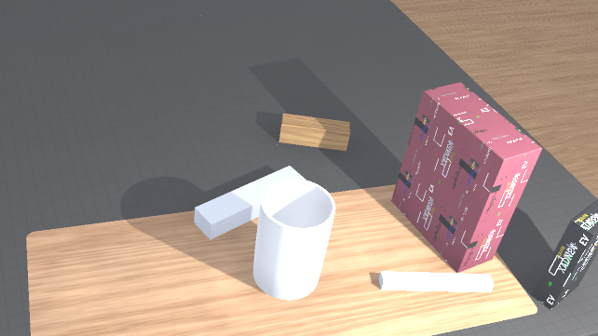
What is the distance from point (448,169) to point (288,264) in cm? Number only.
20.5

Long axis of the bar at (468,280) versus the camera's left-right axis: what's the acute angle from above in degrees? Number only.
5

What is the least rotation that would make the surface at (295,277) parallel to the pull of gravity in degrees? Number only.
1

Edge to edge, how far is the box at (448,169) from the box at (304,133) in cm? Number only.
10.4

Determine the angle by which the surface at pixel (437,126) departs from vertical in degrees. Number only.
0

